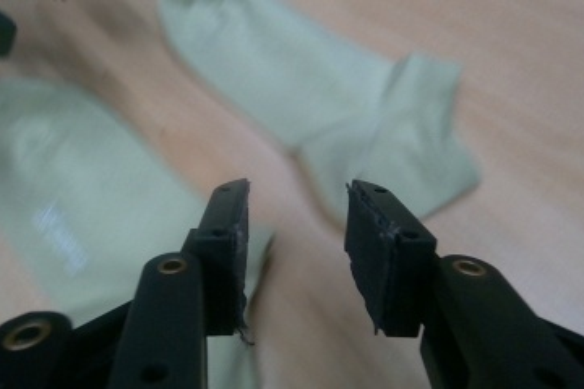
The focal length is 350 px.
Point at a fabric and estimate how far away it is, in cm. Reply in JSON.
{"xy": [354, 109], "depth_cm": 18.0}
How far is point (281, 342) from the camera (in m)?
0.142
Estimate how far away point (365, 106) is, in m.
0.180
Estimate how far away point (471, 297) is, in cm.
6.1
